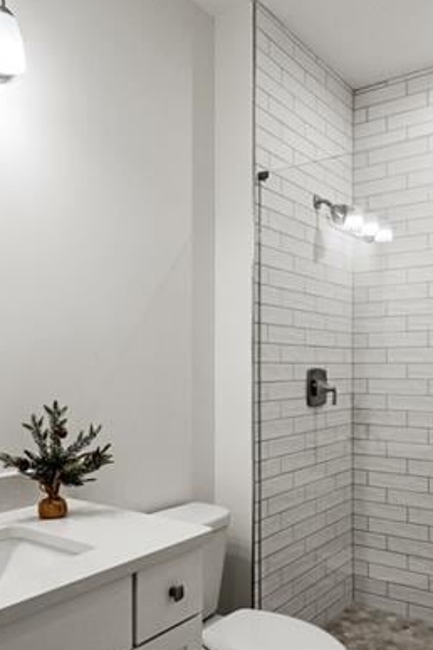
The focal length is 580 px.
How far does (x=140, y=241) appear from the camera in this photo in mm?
2015

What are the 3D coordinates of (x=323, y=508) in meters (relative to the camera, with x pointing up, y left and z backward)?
(-0.80, -0.47, -2.47)

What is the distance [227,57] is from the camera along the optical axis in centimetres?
238

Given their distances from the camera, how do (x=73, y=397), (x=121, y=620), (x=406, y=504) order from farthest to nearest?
(x=406, y=504)
(x=73, y=397)
(x=121, y=620)

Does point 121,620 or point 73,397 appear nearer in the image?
point 121,620

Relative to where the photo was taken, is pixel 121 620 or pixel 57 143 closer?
pixel 121 620

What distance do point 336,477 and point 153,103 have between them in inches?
66.6

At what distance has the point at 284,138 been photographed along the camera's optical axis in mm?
2478

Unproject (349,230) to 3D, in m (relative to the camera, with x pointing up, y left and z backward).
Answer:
(0.41, -0.59, -2.53)

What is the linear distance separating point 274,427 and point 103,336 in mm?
818

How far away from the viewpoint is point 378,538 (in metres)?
2.49

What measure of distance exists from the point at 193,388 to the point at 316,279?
0.73m

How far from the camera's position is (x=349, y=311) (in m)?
2.52

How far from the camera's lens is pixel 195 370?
2.23 metres

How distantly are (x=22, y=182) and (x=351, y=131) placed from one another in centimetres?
192

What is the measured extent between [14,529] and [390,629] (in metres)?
1.75

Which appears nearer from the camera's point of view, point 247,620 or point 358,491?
point 247,620

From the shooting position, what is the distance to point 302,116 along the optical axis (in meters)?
2.60

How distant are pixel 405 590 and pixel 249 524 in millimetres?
828

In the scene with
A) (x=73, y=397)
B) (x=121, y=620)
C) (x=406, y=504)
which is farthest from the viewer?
(x=406, y=504)

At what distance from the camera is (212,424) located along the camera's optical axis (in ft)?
7.51

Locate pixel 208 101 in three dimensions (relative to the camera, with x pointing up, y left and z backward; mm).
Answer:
(890, 26, -2367)

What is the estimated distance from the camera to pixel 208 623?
6.07ft
